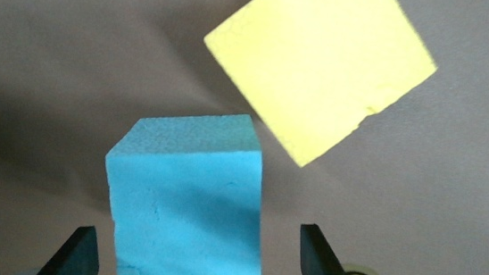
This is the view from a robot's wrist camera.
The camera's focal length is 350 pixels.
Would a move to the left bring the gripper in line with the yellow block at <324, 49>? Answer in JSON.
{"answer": false}
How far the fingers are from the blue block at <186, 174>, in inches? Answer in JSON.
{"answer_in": 1.9}
